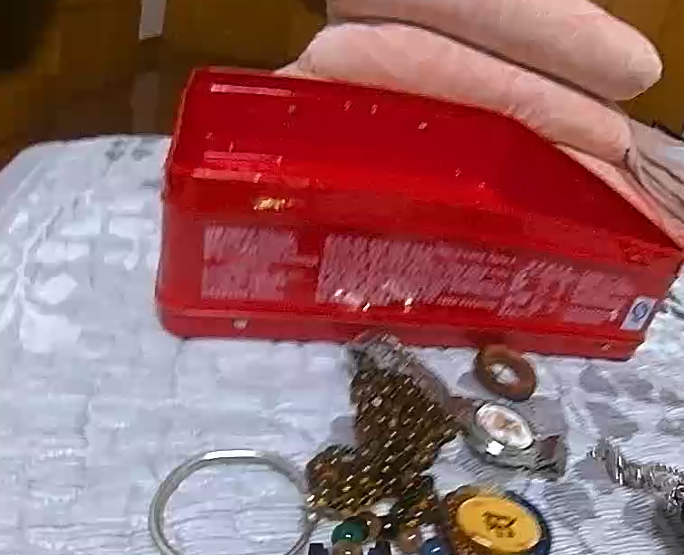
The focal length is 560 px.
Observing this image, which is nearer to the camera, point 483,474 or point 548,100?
point 483,474

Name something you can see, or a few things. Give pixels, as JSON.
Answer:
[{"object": "brown bead strand", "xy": [393, 434]}, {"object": "silver bangle", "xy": [230, 515]}]

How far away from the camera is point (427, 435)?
17.6cm

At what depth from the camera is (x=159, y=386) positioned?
18.7 cm

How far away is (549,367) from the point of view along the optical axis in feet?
0.81

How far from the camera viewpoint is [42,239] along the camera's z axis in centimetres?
26.0

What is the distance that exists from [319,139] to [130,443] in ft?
0.97

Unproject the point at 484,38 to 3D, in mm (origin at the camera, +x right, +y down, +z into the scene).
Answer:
(244, -440, 911)

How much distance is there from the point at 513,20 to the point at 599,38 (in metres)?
0.16

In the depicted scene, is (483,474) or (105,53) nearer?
(483,474)

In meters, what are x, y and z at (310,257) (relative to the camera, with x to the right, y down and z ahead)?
(-0.012, -0.007, 0.205)

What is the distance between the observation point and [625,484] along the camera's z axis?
0.616ft

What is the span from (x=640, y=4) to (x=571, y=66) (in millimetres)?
2694

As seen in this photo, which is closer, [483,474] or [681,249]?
[483,474]

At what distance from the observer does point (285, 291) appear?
21.0 centimetres

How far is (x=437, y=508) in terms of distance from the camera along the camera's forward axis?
6.12 inches

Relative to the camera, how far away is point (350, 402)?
19.8 cm

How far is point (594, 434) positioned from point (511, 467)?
52mm
